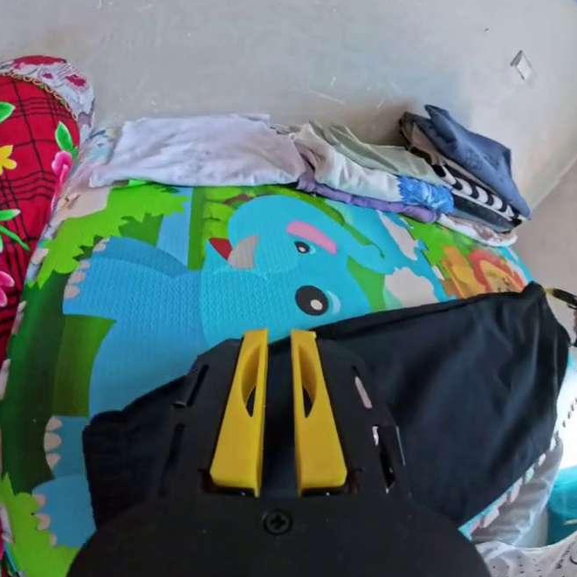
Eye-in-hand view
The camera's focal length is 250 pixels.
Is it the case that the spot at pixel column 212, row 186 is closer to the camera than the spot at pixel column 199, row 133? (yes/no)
Yes.
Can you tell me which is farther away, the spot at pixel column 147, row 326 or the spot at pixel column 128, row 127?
Farther: the spot at pixel column 128, row 127
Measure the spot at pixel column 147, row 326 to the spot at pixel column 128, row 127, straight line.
Looks like 56.3 centimeters.
